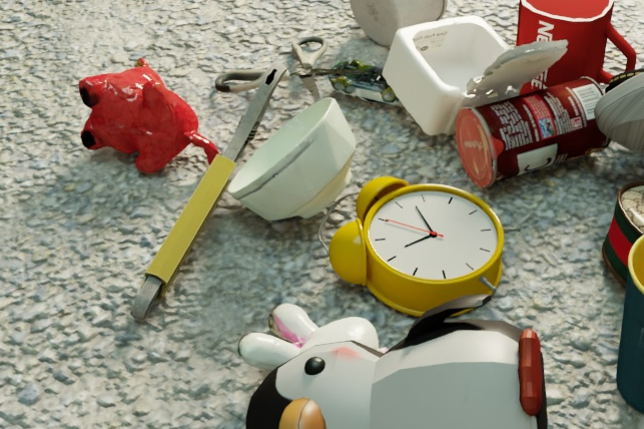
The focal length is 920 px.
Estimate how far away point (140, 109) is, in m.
0.786
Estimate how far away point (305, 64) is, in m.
0.896
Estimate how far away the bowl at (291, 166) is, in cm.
76.1
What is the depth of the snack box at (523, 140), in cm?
80.6
